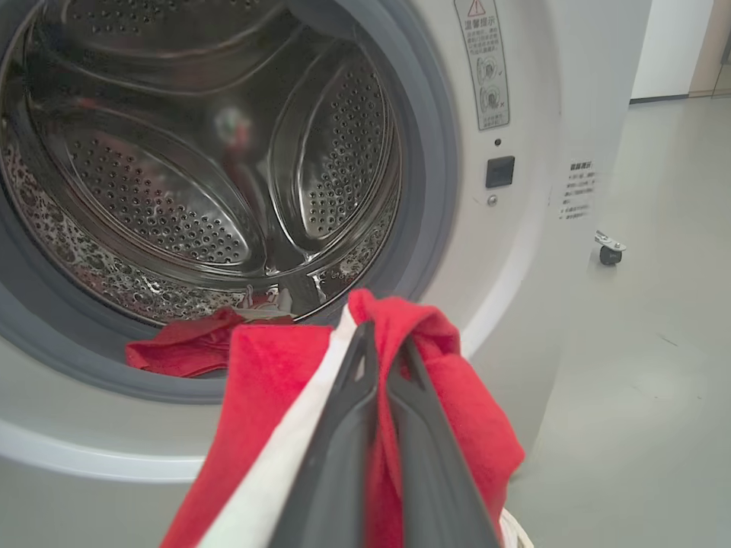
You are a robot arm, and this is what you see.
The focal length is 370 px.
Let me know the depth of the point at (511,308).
32.4 cm.
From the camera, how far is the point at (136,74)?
44.3 cm.
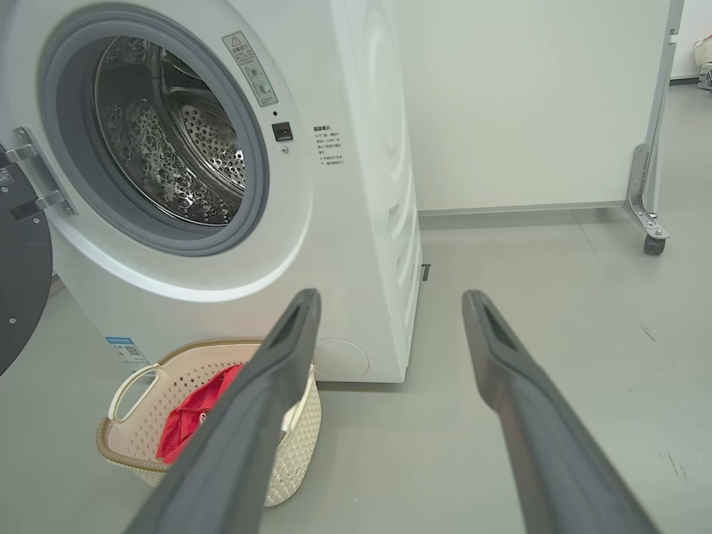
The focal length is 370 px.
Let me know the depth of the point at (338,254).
49.7 cm.
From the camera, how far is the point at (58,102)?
49.4 cm.
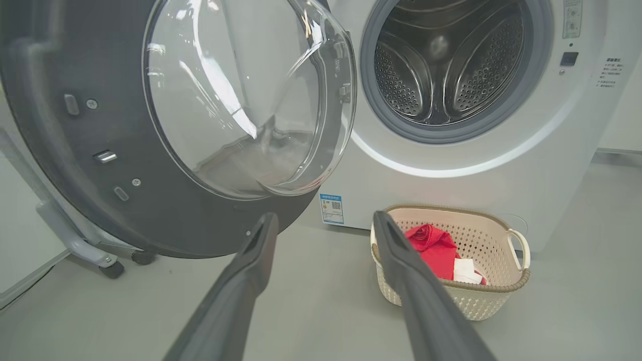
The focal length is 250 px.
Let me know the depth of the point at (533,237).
56.1 cm.
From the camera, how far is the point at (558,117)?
41.9 cm.
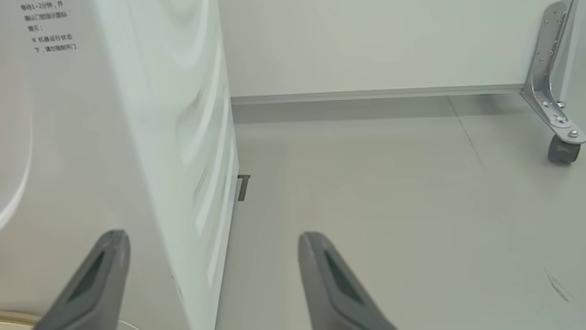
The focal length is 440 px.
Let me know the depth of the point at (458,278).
64.5 cm.
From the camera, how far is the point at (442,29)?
89.1 cm.
